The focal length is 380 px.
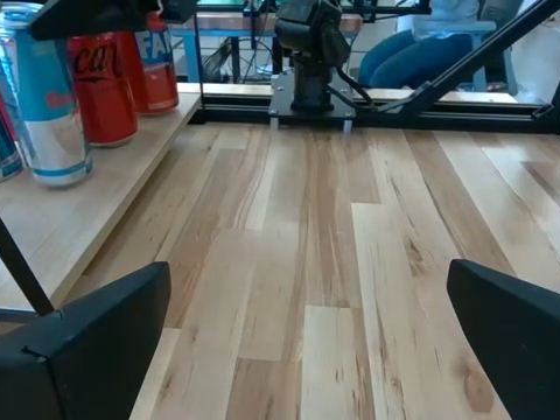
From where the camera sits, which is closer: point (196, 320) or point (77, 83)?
point (196, 320)

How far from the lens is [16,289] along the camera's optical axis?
0.24m

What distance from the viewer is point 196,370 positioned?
24.2cm

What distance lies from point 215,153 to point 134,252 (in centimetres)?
19.9

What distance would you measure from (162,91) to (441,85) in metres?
0.38

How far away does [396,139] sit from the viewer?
1.740ft

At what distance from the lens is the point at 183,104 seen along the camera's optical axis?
1.694 feet

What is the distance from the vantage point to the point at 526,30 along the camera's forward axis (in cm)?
48.0

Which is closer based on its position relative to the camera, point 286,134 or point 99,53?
point 99,53

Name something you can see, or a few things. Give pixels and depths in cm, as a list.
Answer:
- can (41, 111): 29.6 cm
- shelf (135, 174): 36.3 cm

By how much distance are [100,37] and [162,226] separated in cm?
18.5

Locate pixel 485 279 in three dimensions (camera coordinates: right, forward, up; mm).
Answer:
(50, 91, -17)

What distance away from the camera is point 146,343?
9.1 cm

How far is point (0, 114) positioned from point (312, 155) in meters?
0.33

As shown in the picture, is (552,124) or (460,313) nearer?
(460,313)

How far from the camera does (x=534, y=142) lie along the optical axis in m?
0.52

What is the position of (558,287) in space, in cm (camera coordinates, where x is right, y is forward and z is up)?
(22.4, 30.2, -6.2)

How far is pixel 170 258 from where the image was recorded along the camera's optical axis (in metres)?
0.33
